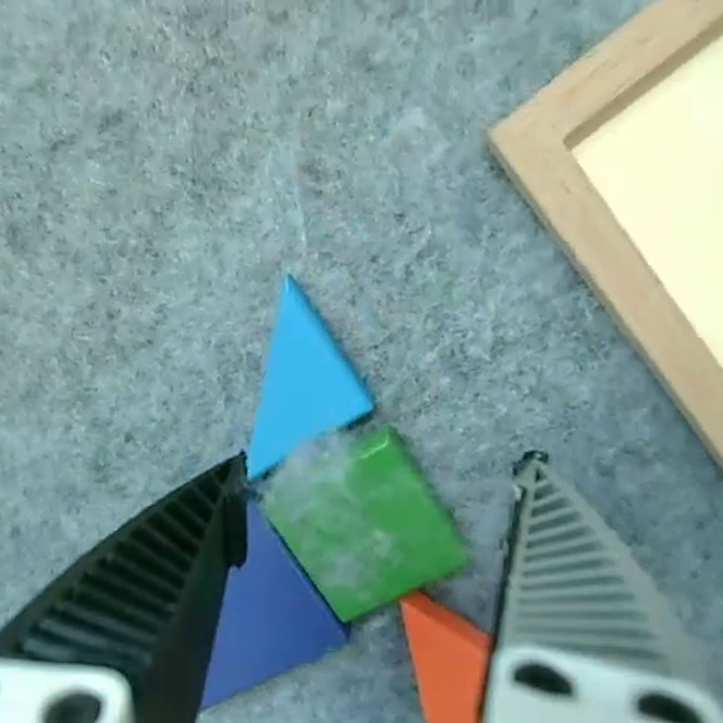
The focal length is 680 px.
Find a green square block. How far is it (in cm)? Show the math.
Position in the image: (357, 515)
Endpoints: (323, 461), (406, 592)
Size in the image = √((406 − 323)² + (592 − 461)²) = 155 px
Actual size ≈ 3.7 cm
Distance from the camera = focal length × actual size / size in the image = 680 × 3.7 / 155 = 16.2 cm
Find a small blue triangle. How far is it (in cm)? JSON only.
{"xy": [314, 395], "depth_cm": 14.6}
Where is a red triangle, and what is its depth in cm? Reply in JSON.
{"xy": [448, 648], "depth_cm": 15.7}
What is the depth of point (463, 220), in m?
0.141
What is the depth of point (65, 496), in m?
0.171
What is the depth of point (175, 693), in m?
0.089
